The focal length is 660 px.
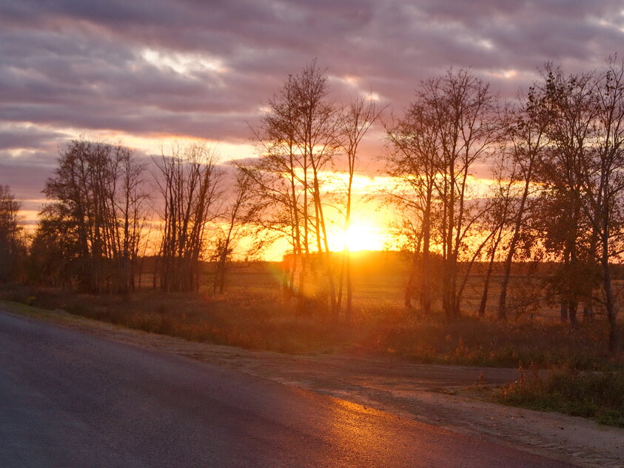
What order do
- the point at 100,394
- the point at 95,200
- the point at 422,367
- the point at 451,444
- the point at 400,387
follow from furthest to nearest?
1. the point at 95,200
2. the point at 422,367
3. the point at 400,387
4. the point at 100,394
5. the point at 451,444

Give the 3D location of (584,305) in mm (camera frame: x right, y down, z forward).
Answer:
(10838, 2843, 25779)

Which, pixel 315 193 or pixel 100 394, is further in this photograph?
pixel 315 193

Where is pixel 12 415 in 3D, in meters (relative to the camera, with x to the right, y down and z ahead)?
(-4.30, 2.60, 9.56)

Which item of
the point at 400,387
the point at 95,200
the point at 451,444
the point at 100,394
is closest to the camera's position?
the point at 451,444

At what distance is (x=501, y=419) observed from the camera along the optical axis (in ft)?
33.3

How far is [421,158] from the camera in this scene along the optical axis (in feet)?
117

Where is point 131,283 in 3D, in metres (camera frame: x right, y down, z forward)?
(-19.01, 5.27, 69.73)

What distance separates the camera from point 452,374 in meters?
16.9

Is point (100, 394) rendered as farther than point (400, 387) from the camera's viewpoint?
No

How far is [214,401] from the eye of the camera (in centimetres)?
1083

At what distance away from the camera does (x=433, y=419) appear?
9.99 meters

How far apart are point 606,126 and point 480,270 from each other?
641 inches

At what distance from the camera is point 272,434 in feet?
27.9

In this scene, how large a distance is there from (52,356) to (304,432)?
1019 cm

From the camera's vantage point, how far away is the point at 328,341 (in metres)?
24.8

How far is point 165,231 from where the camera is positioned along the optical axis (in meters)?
72.3

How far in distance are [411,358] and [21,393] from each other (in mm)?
11885

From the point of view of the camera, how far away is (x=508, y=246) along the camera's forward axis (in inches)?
1170

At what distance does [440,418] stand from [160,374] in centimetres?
645

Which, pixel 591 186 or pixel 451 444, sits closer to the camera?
pixel 451 444

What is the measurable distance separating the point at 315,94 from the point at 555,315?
2476cm

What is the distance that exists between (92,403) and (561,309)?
32509 millimetres
